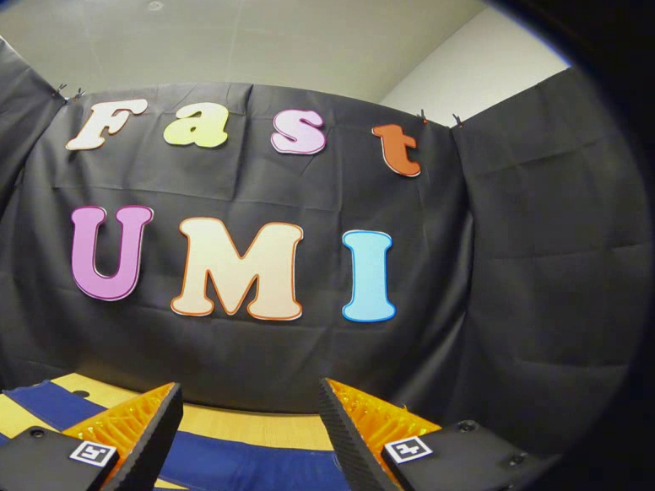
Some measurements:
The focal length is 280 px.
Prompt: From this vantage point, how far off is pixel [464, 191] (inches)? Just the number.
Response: 42.9

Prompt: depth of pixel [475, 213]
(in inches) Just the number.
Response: 41.1

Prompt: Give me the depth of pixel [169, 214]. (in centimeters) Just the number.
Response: 67.5

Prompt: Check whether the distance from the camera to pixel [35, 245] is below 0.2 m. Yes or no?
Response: No

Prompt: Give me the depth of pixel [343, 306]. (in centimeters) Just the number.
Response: 74.8

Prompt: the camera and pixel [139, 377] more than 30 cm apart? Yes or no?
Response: Yes

